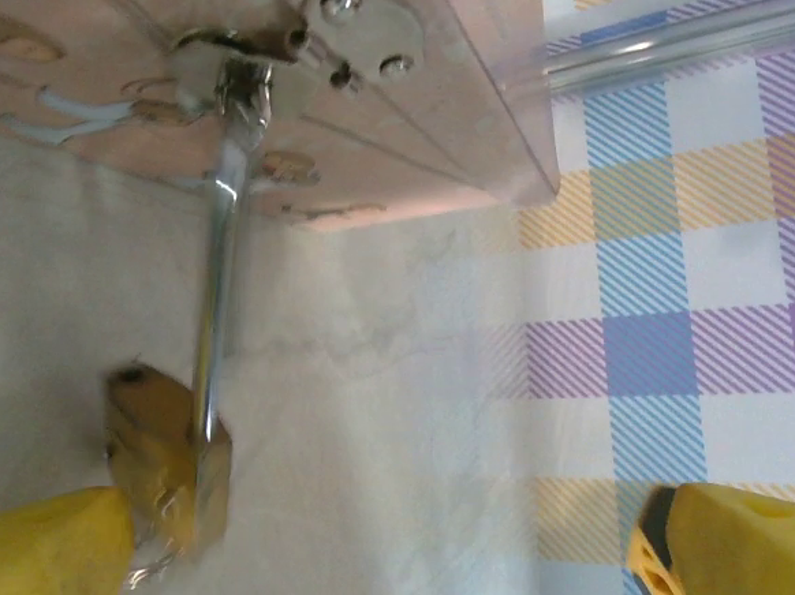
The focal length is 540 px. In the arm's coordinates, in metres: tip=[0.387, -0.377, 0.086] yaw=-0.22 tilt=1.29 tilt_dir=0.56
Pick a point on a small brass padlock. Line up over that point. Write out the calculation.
Small brass padlock: at (157, 460)
Going straight down, the gripper lands at: (235, 511)
Offset right in the picture ≈ -0.016 m
Offset up in the picture ≈ 0.009 m
Picture right, in the arm's axes = (cos(yaw), sin(yaw)) = (cos(-0.22), sin(-0.22)) = (0.976, -0.218)
Picture up, in the arm's axes = (-sin(yaw), cos(yaw)) = (0.218, 0.976)
Move = offset right × picture right + offset up × picture up = -0.016 × (0.976, -0.218) + 0.009 × (0.218, 0.976) = (-0.014, 0.012) m
Target = tip + move = (0.387, -0.377) + (-0.014, 0.012) = (0.373, -0.365) m
Length of the move = √((-0.014)² + 0.012²) = 0.018 m
Lined up already (within 0.02 m)? 0.018 < 0.02, so yes
